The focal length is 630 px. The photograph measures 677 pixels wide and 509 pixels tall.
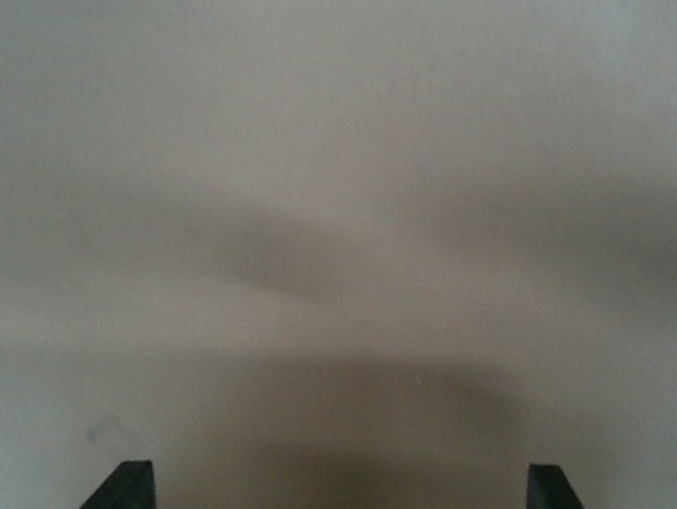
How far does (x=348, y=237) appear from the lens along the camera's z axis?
0.899 ft

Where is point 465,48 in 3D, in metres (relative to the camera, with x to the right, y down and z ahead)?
(0.050, -0.080, 0.244)

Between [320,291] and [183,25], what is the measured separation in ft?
0.40

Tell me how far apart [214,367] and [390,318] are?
0.09 meters

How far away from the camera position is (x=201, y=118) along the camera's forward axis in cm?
25.9

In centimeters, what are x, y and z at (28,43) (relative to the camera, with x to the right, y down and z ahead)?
(-11.9, -8.2, 25.2)

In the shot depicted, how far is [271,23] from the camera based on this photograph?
0.802 ft

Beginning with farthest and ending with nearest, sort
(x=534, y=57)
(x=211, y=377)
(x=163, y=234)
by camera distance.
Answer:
(x=211, y=377) → (x=163, y=234) → (x=534, y=57)

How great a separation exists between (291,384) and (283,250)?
68 mm

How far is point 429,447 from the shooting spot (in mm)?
313

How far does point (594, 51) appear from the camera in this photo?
24.1 centimetres

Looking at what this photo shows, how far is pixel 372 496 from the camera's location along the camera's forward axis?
325mm

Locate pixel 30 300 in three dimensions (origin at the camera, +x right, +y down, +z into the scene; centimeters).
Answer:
(-13.8, 2.1, 29.2)

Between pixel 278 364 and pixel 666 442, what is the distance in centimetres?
19.8

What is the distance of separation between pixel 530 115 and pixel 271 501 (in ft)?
0.75

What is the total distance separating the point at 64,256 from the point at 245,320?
83 millimetres

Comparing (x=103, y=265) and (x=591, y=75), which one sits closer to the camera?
(x=591, y=75)

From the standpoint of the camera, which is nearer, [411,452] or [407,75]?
[407,75]

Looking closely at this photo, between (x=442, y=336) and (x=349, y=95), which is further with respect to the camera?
(x=442, y=336)

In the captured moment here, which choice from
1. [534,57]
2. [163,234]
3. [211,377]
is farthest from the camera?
[211,377]

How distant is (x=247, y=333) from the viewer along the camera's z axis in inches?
11.53

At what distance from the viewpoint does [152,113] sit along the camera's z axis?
0.26m

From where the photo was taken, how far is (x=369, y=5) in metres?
0.24
